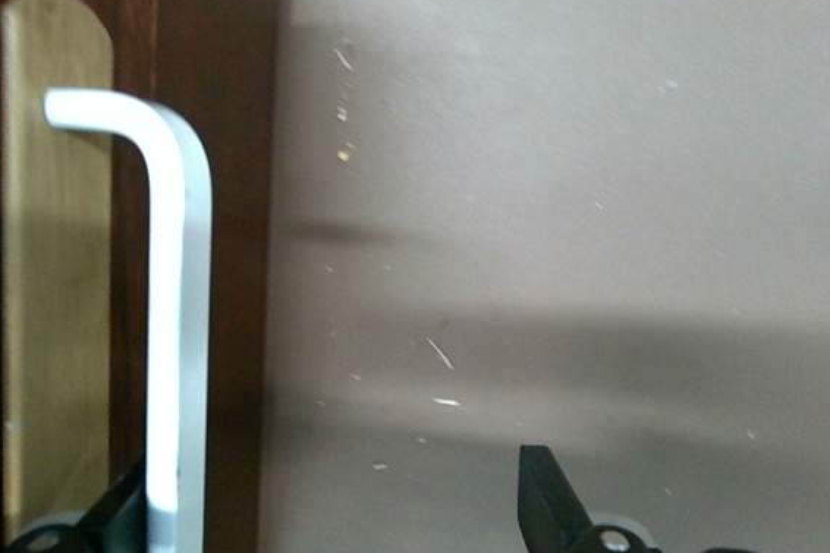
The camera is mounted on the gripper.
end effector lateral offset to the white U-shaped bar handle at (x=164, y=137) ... 4 centimeters left
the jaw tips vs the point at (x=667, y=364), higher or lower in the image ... lower
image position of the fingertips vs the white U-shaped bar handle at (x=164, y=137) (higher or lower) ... lower
